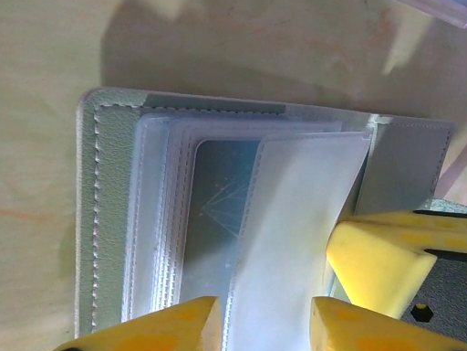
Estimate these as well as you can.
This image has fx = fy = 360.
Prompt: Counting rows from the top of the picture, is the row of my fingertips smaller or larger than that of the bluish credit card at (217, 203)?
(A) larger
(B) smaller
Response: A

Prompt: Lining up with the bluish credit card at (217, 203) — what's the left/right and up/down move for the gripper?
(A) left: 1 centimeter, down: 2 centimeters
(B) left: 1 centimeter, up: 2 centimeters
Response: B

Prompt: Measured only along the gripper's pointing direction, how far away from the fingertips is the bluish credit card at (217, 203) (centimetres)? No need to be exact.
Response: 1 centimeter.

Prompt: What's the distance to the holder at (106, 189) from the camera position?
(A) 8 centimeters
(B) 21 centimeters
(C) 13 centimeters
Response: A

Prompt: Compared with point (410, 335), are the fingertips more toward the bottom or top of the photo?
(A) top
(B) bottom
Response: A

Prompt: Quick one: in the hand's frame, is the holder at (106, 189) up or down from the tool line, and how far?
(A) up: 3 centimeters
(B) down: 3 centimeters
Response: A

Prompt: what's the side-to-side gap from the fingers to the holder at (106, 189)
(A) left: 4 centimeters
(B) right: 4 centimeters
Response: A

